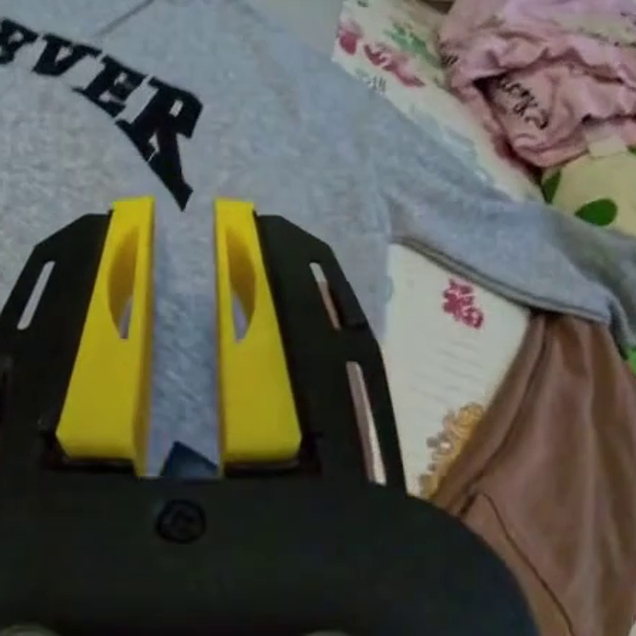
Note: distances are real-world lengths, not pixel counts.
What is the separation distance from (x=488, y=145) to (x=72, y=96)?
67.4cm

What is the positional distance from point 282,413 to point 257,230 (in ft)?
0.17

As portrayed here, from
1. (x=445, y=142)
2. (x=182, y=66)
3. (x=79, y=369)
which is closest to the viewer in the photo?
(x=79, y=369)

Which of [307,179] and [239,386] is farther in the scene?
[307,179]

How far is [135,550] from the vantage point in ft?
0.15

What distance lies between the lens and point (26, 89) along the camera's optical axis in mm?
228

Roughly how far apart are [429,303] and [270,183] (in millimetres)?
178

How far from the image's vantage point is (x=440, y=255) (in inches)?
15.70

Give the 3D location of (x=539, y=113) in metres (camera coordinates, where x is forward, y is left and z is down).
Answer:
(0.661, -0.438, -0.336)

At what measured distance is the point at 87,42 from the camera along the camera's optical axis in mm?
286

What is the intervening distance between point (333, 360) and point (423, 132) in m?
0.52

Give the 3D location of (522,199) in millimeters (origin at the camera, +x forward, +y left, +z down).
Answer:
(621, -340, -168)

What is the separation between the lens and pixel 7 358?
6.3 cm

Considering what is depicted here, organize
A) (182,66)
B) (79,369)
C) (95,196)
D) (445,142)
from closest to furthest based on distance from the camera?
1. (79,369)
2. (95,196)
3. (182,66)
4. (445,142)

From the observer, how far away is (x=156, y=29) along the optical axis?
1.146 ft

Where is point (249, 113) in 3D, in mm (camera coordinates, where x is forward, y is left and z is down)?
(351, 59, -193)

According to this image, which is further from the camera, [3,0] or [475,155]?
[475,155]

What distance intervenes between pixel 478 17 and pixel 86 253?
3.781ft

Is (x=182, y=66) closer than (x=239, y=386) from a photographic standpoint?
No

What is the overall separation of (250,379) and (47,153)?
0.839 feet

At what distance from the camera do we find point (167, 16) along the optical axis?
1.227 ft

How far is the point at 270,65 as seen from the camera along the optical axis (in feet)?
1.37

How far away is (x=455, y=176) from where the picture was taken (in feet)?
1.59
